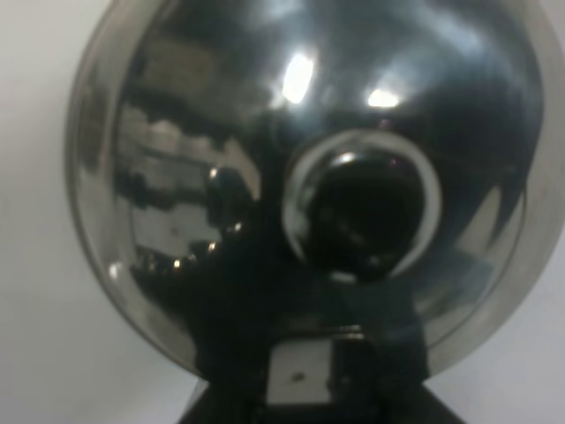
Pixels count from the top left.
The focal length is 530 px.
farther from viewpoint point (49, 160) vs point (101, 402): Point (101, 402)
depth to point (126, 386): 236 mm
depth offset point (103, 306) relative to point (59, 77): 46 mm
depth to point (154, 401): 256 mm
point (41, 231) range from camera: 171 mm
